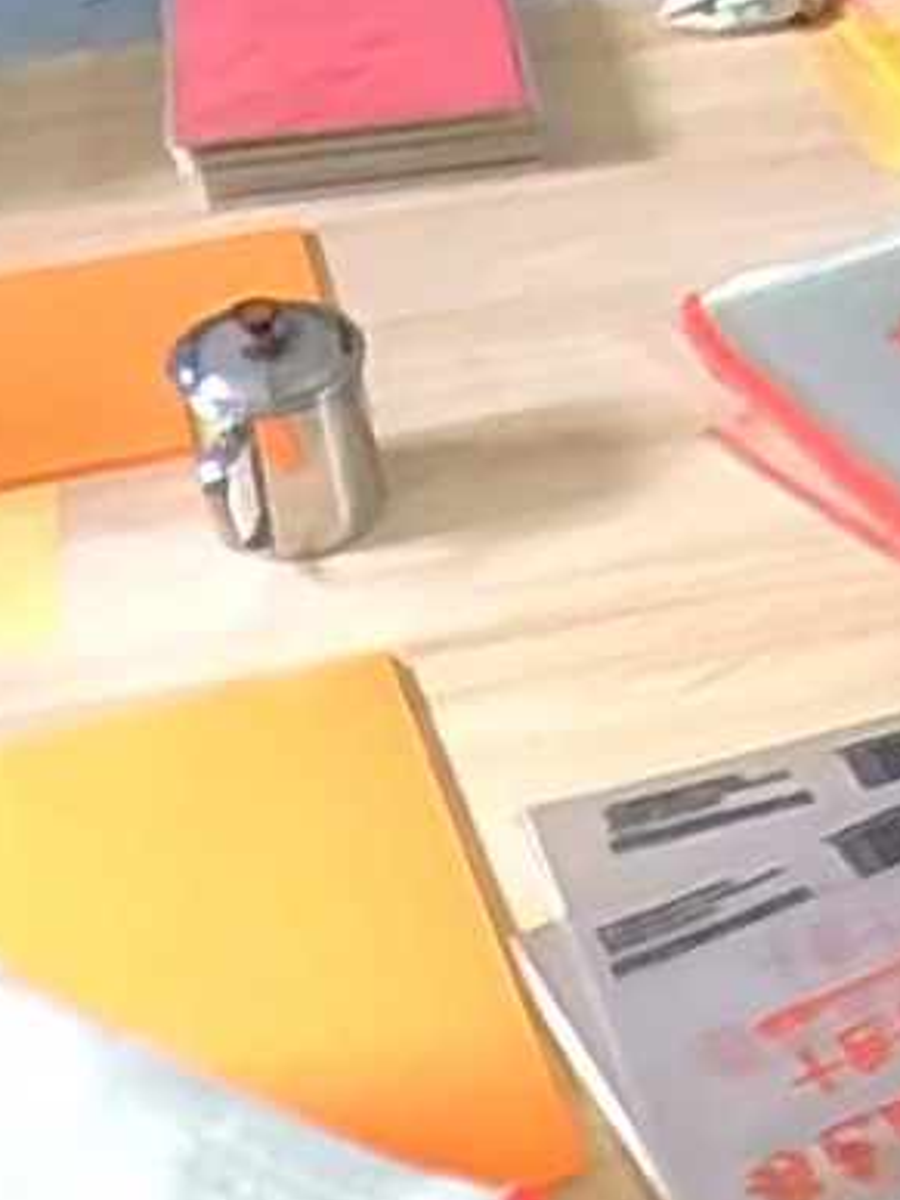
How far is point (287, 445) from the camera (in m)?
0.878
